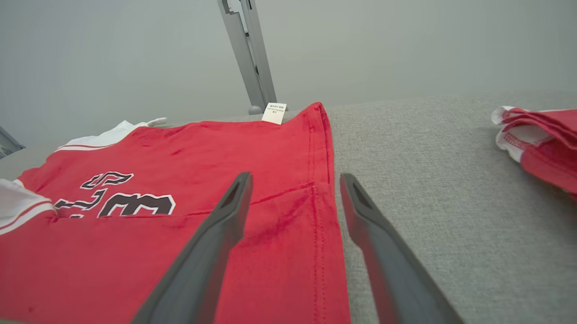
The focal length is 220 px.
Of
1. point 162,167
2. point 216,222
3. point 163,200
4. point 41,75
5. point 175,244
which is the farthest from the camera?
point 41,75

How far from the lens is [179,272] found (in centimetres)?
6.1

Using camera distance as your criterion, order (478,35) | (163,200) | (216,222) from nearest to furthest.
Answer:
(216,222) < (163,200) < (478,35)

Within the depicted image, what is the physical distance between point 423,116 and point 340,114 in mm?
95

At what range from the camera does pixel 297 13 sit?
480 mm

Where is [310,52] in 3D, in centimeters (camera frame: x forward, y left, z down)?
(53.3, -5.2, -26.0)

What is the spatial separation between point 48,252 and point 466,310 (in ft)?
0.996

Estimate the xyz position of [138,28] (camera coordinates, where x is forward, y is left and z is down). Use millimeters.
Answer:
(519, 361, -318)

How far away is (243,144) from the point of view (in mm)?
257

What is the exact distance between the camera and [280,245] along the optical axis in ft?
0.488

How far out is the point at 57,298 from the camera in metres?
0.145

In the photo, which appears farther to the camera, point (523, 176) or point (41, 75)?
point (41, 75)

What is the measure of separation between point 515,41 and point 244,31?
613 mm

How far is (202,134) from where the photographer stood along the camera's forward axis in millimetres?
283

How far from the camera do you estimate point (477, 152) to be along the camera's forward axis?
19.7 centimetres

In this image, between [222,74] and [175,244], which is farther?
[222,74]

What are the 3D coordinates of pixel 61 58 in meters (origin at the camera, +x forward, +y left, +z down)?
(0.573, 0.618, -0.280)

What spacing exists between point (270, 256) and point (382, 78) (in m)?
0.552

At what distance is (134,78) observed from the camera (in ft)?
1.990

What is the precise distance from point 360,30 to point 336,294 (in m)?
0.536

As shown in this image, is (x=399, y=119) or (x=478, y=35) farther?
(x=478, y=35)

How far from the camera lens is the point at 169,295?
0.182ft

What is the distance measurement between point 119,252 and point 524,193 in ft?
1.009
